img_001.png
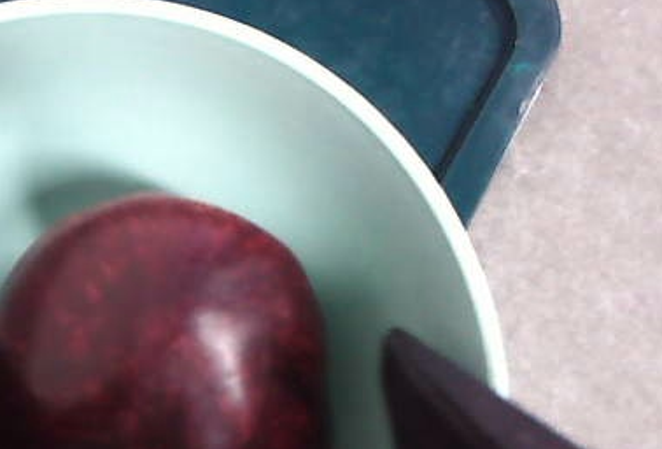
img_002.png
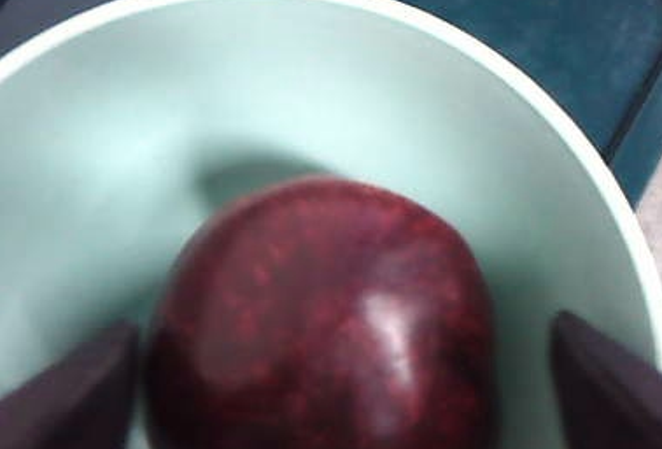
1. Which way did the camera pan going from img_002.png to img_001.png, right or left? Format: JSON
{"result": "right"}
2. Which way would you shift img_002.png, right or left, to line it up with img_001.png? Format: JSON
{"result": "left"}
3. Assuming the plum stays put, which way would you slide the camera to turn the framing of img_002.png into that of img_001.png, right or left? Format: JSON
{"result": "right"}
